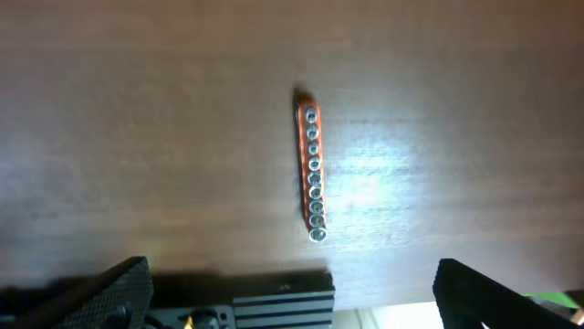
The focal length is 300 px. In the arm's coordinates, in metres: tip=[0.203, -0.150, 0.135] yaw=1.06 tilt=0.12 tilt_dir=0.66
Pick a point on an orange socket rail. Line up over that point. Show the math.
Orange socket rail: at (308, 122)
Where the gripper would land: (269, 121)
Gap right in the image ≈ 0.027 m
Gap up in the image ≈ 0.005 m
Image right, in the arm's axes = (cos(yaw), sin(yaw)) = (cos(1.06), sin(1.06)) = (0.489, 0.872)
Image up, in the arm's axes = (-sin(yaw), cos(yaw)) = (-0.872, 0.489)
Move = gap right × image right + gap up × image up = 0.027 × (0.489, 0.872) + 0.005 × (-0.872, 0.489) = (0.009, 0.026) m
Target = tip + move = (0.203, -0.150) + (0.009, 0.026) = (0.212, -0.124) m
Distance to move = √(0.009² + 0.026²) = 0.028 m
Lined up to begin with (within 0.02 m)? 0.028 ≥ 0.02, so no
